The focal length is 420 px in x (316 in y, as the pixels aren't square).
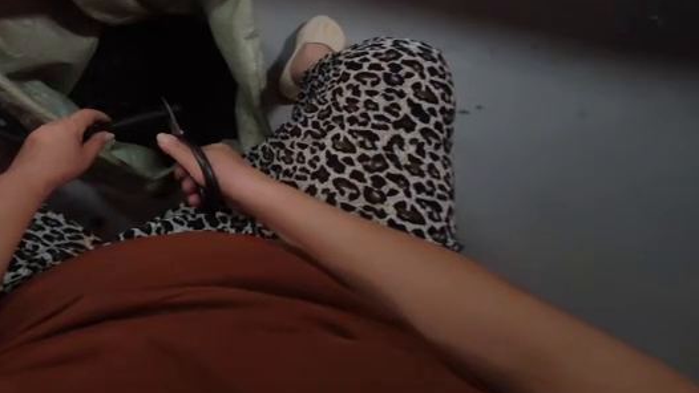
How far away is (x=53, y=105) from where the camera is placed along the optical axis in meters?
0.502

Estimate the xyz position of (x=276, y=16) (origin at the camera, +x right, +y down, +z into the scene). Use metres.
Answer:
(-0.105, -0.460, 0.783)

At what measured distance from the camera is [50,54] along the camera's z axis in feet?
1.428

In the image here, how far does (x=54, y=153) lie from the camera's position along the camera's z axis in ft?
1.072

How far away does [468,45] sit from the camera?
0.978 meters

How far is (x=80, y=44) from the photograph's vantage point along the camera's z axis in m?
0.476

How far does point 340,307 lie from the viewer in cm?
29.8

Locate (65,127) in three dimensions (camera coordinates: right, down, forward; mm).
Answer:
(-251, -69, 339)

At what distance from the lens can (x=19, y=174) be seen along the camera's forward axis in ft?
1.012

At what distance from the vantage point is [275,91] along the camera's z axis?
787 mm

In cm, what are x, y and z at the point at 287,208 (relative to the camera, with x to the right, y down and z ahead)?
(-4.5, 1.5, 36.4)

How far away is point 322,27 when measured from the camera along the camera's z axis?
0.793 meters

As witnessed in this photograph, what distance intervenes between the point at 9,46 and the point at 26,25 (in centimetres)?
4.6
